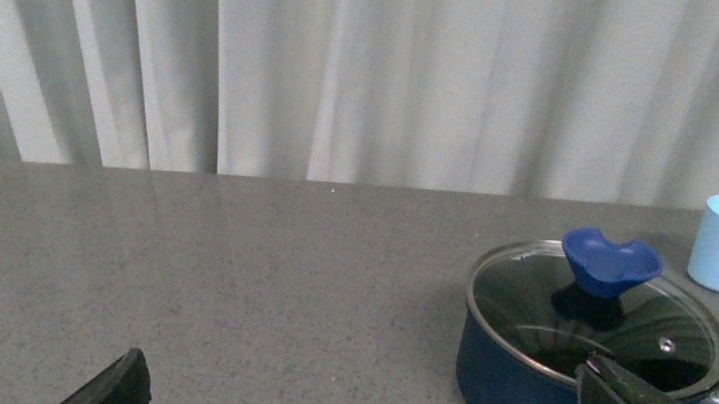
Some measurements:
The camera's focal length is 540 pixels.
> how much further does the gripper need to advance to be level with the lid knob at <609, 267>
220 mm
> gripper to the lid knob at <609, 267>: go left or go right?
Right
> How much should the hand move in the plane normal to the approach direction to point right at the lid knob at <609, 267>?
188 mm to the right / 110 mm down
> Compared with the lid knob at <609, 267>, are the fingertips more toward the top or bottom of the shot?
Bottom
